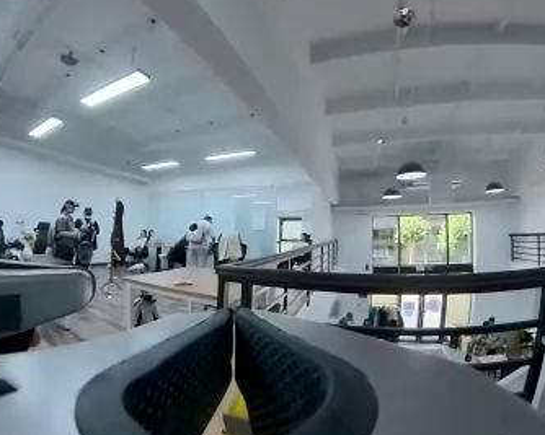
(1) If you measured from the camera, how much farther would point <193, 137> be than point <115, 48>? Answer in centimeters. Just the number.
Solution: 334
(2) Find the depth of point <212, 2>. Answer in centimeters. Just the number.
Solution: 92
(3) What depth would a depth sensor at the camera report for point <421, 52>? Answer in centimeters. Just the number.
Solution: 292
(4) Which lies at the greater depth: point <132, 2> or point <75, 101>?
Solution: point <75, 101>
(5) Camera distance of point <243, 170>? Answer in centimeters. Just the number.
Solution: 612
